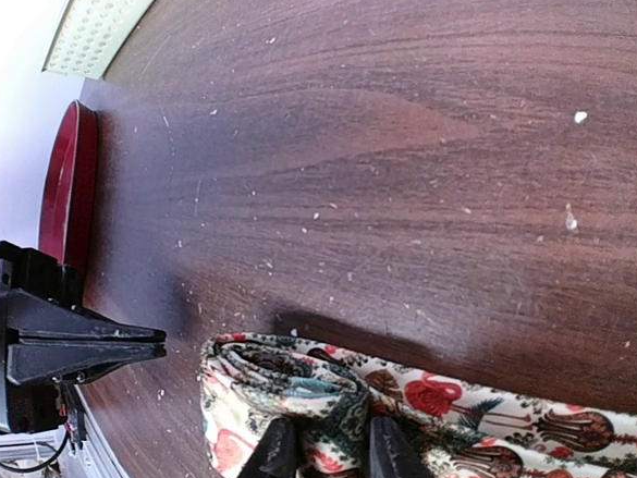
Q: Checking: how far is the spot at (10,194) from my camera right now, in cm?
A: Around 47.3 centimetres.
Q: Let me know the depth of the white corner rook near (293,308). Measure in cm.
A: White corner rook not visible.
